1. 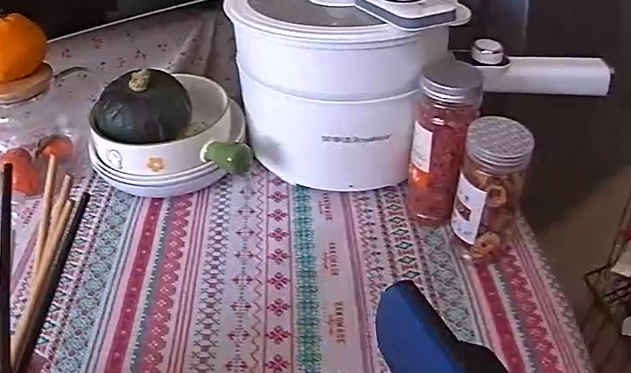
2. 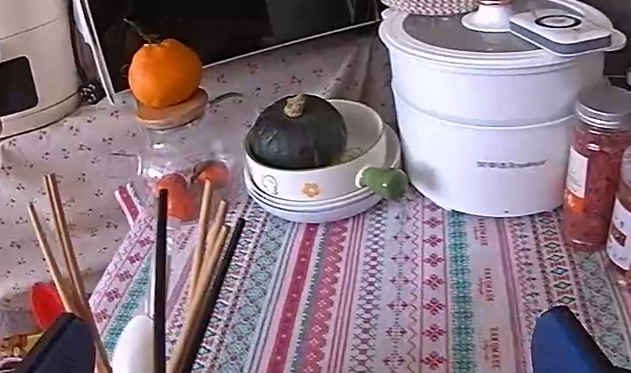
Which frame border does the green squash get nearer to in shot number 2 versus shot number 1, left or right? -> right
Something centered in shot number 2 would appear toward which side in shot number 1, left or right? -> left
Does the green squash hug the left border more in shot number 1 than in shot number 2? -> yes
